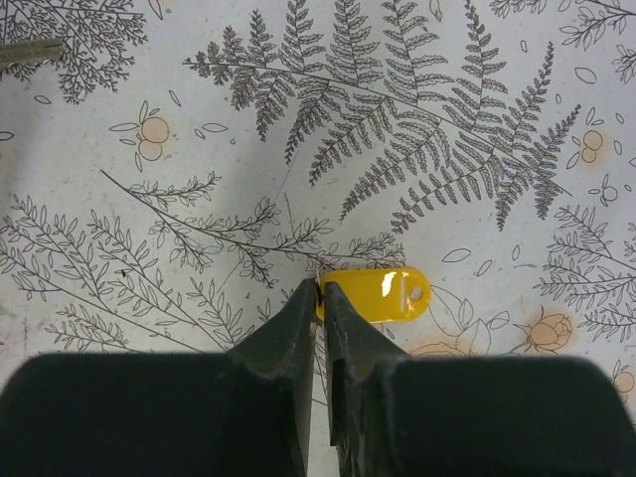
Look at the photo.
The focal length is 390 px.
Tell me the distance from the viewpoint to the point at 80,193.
around 14.4 centimetres
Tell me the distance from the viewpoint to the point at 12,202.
around 14.2 centimetres
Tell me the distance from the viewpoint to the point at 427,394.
around 3.2 centimetres
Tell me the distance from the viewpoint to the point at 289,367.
around 7.0 centimetres
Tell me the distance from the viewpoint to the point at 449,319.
around 16.2 centimetres
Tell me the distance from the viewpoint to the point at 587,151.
around 16.2 centimetres
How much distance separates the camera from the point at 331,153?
around 15.2 centimetres
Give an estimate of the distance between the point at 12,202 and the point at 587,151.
around 22.8 centimetres
